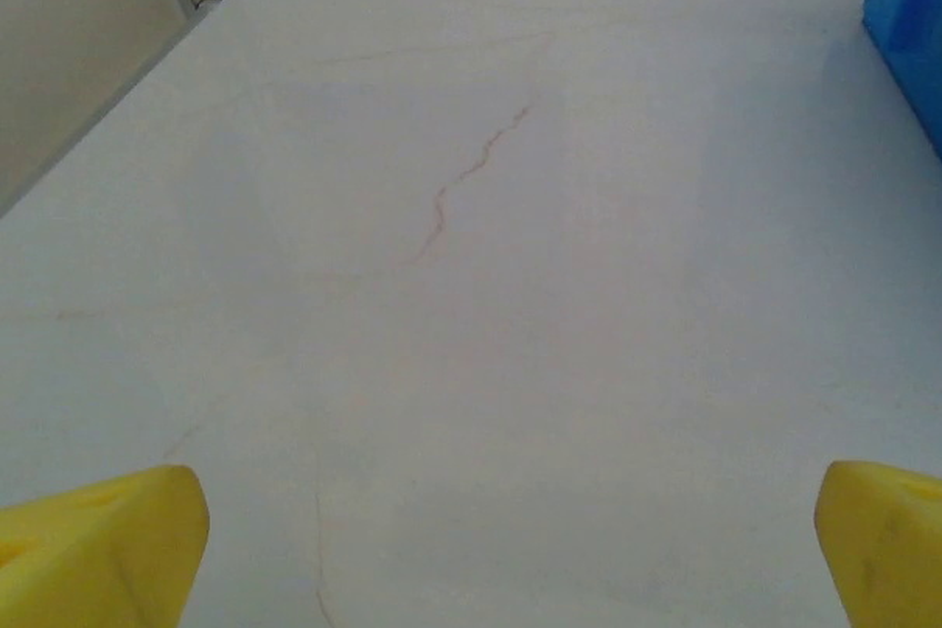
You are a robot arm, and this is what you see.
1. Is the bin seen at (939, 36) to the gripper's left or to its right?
right
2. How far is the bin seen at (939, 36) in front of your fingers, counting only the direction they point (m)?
0.16 m
